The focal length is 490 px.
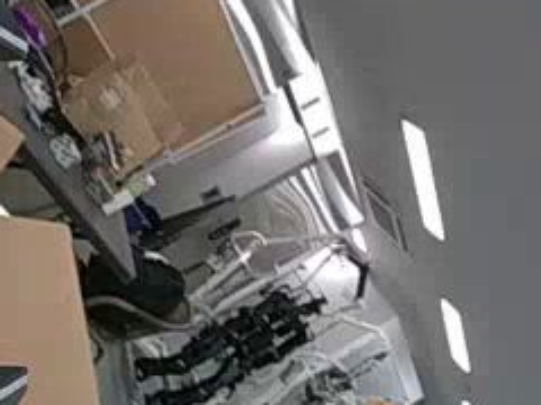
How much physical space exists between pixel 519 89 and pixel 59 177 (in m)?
2.44

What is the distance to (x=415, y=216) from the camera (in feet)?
15.91

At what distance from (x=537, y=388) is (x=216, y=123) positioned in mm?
3401

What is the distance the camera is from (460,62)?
122.58 inches

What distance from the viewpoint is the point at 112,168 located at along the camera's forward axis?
163.8 centimetres

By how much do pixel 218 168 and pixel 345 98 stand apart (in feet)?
5.27

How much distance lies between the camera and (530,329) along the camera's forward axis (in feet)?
12.40

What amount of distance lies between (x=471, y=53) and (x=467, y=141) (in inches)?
26.96

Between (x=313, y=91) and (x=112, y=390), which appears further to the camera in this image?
(x=313, y=91)

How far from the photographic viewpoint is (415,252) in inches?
207.66

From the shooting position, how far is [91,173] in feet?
5.34

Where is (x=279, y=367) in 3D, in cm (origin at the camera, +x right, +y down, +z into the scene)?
(8.4, 165.5, 489.2)

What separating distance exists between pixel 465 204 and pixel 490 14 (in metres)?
1.60

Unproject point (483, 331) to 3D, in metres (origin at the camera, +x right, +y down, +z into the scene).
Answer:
(1.972, 1.202, 4.612)

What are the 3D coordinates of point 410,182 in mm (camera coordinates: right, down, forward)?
(1287, -187, 4591)

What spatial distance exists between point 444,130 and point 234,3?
2.87m

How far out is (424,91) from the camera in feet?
12.02

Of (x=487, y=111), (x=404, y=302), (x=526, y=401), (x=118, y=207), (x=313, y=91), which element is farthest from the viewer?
(x=404, y=302)

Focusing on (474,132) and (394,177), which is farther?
(394,177)

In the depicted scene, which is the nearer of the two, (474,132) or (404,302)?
(474,132)

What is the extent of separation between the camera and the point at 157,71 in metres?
3.35

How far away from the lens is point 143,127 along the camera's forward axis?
1.83 m

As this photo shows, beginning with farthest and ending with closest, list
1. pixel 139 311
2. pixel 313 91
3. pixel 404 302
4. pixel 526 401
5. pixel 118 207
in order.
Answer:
pixel 404 302
pixel 313 91
pixel 526 401
pixel 139 311
pixel 118 207
